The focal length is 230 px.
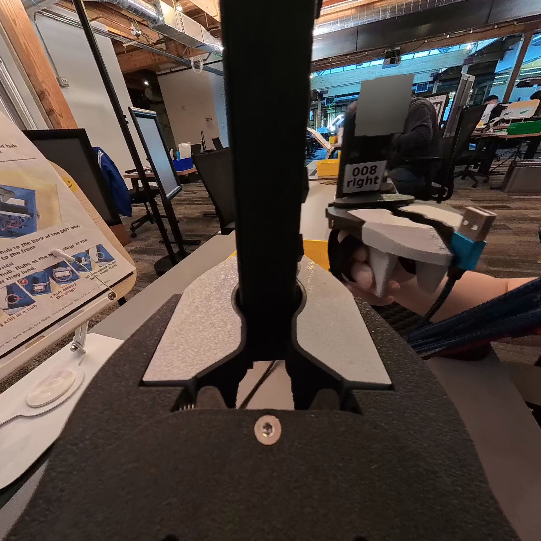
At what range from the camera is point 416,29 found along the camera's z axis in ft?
14.185

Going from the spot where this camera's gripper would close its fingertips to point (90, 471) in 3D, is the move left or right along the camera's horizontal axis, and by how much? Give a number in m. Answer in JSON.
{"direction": "left", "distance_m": 0.033}

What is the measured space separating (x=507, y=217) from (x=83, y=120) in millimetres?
6384

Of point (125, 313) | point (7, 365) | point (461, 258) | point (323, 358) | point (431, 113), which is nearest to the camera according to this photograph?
point (323, 358)

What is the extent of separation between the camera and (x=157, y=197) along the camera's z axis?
4604 millimetres

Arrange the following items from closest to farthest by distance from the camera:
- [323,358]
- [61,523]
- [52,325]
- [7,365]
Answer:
[61,523] → [323,358] → [7,365] → [52,325]

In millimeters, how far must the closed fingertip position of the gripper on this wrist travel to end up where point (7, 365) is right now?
319

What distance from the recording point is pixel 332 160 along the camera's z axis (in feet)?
6.159

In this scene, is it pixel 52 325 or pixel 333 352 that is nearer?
pixel 333 352

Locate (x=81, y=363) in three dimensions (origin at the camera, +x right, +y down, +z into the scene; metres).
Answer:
(-0.344, 0.168, 0.412)

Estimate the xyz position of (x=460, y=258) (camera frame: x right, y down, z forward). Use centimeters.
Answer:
(9.2, -0.6, 10.9)

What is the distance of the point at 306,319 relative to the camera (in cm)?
8.3

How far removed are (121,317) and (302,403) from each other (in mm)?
452

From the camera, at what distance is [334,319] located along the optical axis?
83mm

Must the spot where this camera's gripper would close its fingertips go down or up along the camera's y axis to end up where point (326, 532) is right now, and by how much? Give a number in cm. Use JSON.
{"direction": "down", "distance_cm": 5.1}

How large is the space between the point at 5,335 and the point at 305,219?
1001 millimetres

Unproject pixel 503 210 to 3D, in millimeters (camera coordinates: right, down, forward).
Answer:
(2745, -703, 2678)

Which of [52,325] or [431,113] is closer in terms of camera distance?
[52,325]

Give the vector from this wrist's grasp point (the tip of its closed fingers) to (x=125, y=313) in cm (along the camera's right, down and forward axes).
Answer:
(-33.9, 10.9, 38.9)

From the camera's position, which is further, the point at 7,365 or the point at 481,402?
the point at 481,402

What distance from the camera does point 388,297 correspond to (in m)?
0.214

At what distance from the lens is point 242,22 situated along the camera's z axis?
48mm

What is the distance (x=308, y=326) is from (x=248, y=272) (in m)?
0.029

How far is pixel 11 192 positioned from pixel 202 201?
4.580 meters

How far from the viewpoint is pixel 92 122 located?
409.4 centimetres

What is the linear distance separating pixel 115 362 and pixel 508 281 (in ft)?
1.547

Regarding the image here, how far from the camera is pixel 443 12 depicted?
4116 millimetres
